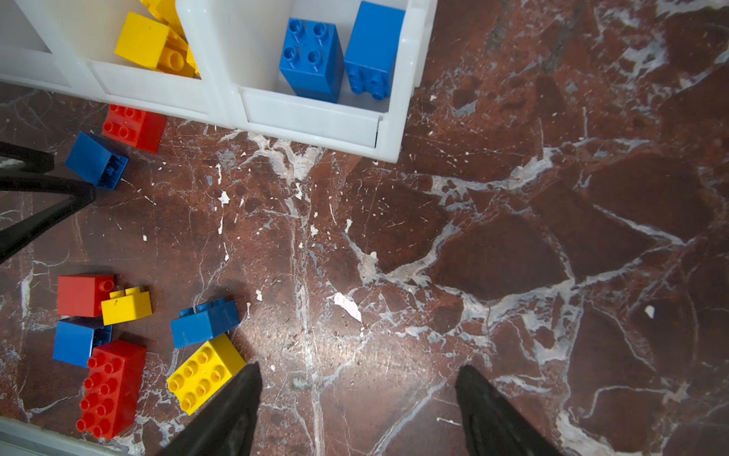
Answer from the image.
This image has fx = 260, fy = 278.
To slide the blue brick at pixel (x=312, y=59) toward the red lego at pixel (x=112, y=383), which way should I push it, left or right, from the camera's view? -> left
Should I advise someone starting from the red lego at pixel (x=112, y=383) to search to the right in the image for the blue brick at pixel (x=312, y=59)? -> yes
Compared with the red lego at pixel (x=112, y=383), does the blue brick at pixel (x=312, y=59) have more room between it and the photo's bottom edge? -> yes
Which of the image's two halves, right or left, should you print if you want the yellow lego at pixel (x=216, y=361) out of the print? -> right
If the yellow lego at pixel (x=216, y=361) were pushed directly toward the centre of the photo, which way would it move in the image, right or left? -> right
